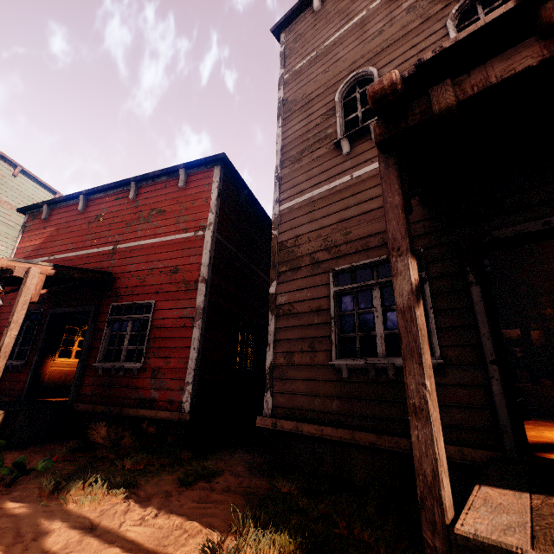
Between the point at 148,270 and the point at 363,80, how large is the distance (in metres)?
6.44

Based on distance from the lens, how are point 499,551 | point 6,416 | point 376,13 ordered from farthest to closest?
point 376,13
point 6,416
point 499,551

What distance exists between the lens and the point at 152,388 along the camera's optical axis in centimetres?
582

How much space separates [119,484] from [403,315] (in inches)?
157

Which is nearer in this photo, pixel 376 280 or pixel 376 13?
pixel 376 280

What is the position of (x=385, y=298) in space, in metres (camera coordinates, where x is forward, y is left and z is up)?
(10.13, -3.97, -0.78)

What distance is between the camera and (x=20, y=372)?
7383 millimetres

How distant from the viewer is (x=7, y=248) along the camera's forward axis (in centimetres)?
1315

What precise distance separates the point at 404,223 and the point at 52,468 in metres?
5.83

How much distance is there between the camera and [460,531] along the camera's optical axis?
4.39 feet

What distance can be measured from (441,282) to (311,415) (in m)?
2.60

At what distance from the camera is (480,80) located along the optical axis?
179 cm

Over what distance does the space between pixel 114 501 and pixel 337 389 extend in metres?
2.99

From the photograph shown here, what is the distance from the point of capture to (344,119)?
5.57 metres

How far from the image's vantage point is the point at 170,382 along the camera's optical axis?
5738 mm

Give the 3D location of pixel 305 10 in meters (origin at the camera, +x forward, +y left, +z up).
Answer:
(7.50, -0.78, 7.20)

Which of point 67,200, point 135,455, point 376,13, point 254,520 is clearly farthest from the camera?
point 67,200

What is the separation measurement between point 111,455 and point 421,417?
518 cm

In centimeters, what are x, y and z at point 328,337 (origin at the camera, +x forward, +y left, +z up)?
(430, -80, -93)

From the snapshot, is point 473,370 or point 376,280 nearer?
point 473,370

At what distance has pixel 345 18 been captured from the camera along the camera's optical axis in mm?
6297

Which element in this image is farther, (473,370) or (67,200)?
(67,200)

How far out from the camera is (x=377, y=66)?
206 inches
